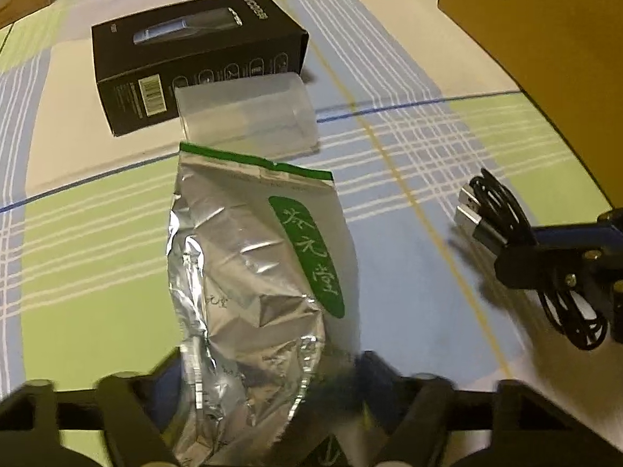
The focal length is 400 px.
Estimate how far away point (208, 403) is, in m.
0.123
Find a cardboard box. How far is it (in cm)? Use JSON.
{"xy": [563, 8], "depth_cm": 19.0}
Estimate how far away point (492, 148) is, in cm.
23.6
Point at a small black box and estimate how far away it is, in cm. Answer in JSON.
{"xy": [154, 52], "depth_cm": 20.4}
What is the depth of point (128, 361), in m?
0.166
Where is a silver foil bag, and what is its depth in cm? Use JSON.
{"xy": [261, 256], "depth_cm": 13.8}
